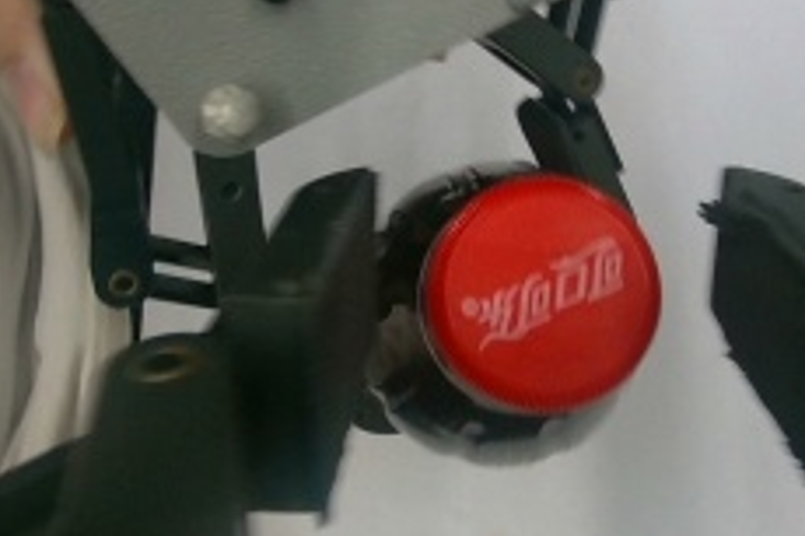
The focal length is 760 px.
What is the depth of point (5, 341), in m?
0.296
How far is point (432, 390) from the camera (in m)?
0.140
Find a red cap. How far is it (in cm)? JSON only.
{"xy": [540, 292], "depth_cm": 10.5}
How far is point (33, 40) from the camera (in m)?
0.125
